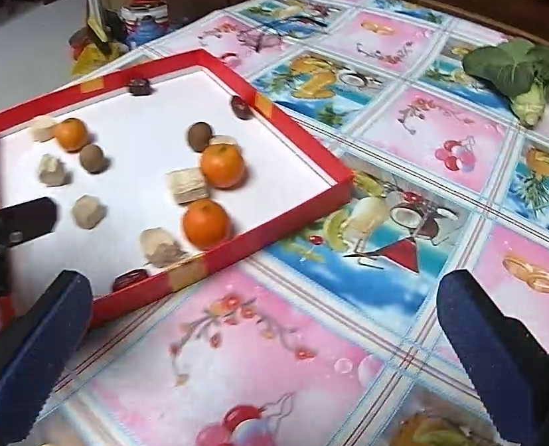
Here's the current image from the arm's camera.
The range from the camera to the patterned table at 466,251 is 0.277 meters.
The spot at 147,366 is at a depth of 0.223 meters.
The distance between the camera and the spot at 19,150 comes out to 0.340 meters.
In the real scene, the spot at 528,63 and the patterned table at 466,251 are separated by 0.247 meters, point to point.
In this image, the depth of the spot at 382,28 is roughly 0.516 meters.
From the viewpoint of this photo, the spot at 366,237 is 0.290 meters away.
The camera sees the spot at 431,250 at a depth of 0.279 meters.
Checking the spot at 80,303 against the spot at 528,63, the one with less depth is the spot at 80,303.
